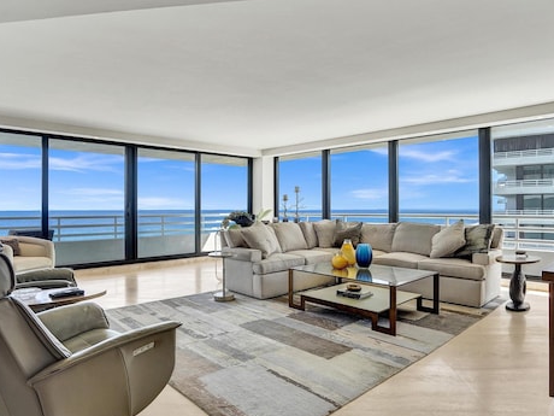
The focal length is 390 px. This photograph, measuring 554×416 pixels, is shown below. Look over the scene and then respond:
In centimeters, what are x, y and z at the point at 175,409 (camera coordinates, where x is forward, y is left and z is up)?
(219, 56, -111)

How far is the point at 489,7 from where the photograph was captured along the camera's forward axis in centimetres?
235

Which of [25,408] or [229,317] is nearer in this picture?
[25,408]

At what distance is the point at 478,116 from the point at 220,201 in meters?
5.37

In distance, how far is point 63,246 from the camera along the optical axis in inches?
274

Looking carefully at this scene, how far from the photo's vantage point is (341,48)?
306cm

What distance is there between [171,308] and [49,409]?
287 cm

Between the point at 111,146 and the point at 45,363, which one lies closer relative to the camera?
the point at 45,363

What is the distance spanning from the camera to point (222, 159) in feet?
27.6

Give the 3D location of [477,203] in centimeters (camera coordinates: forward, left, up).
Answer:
(542, -290, 7)

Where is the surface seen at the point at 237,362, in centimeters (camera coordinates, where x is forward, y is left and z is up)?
(277, 27, -109)

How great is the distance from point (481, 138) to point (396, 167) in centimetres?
140

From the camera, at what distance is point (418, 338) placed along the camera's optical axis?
10.4ft

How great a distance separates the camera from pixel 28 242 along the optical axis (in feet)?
17.5

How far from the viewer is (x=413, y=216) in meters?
6.48

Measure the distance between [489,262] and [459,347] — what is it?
5.21ft

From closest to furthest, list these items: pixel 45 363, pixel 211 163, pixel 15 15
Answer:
pixel 45 363 → pixel 15 15 → pixel 211 163

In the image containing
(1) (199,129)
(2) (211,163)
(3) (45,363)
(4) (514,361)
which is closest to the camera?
(3) (45,363)

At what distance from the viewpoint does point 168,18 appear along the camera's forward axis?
2.61m

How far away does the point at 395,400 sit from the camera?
2.19m

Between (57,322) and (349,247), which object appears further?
(349,247)

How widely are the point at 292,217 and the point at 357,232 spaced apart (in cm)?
276

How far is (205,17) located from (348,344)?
2.62 m
